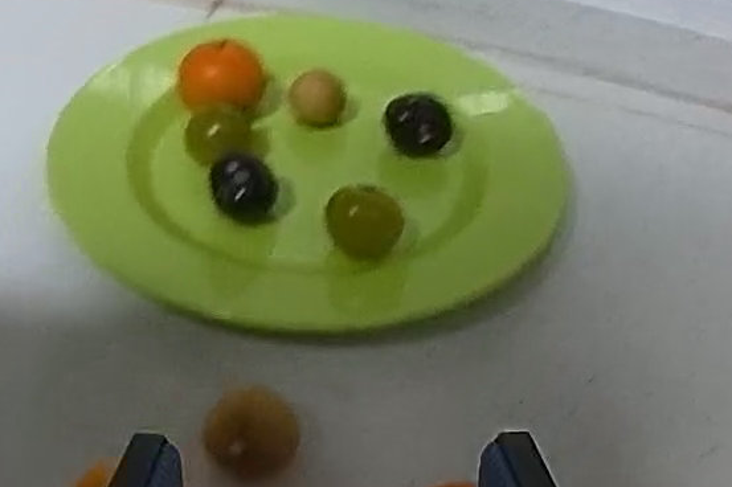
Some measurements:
measured depth of the green plate at (483, 204):
32.8 cm.
depth at the brownish fruit at (254, 432):
22.9 cm.
straight-line distance the brownish fruit at (254, 432) to the green plate at (483, 204):
14.7 cm.
width of the brownish fruit at (254, 432):
2.8 cm.
